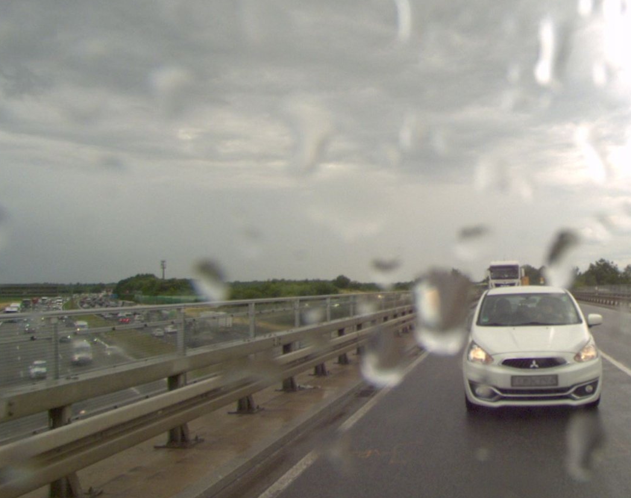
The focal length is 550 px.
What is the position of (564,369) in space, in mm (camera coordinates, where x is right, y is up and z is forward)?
(2851, -1390, 5810)

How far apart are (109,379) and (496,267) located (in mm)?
36903

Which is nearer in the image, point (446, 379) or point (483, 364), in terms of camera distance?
point (483, 364)

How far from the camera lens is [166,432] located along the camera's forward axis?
5085 mm

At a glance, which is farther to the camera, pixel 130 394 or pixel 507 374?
pixel 507 374

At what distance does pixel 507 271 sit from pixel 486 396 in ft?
122

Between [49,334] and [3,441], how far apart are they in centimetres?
200

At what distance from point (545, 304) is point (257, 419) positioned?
4.11 meters

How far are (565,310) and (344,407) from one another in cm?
334

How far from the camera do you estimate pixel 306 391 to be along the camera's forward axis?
339 inches

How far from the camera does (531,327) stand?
7744 mm

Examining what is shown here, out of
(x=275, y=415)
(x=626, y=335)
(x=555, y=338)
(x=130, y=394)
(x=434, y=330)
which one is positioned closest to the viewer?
(x=130, y=394)

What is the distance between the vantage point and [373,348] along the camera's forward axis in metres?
13.1

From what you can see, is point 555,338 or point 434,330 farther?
point 434,330

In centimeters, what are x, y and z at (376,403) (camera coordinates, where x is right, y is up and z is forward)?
(88, -219, 780)

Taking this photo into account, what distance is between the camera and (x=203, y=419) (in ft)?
18.2

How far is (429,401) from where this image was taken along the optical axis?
760 cm

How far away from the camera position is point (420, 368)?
35.4ft

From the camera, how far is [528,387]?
584cm

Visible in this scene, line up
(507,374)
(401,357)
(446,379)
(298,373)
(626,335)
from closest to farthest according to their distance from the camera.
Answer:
1. (507,374)
2. (298,373)
3. (446,379)
4. (401,357)
5. (626,335)

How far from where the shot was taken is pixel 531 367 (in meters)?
5.92

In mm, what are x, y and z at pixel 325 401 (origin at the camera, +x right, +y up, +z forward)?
(190, -2113, 7849)

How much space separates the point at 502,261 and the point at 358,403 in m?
35.1
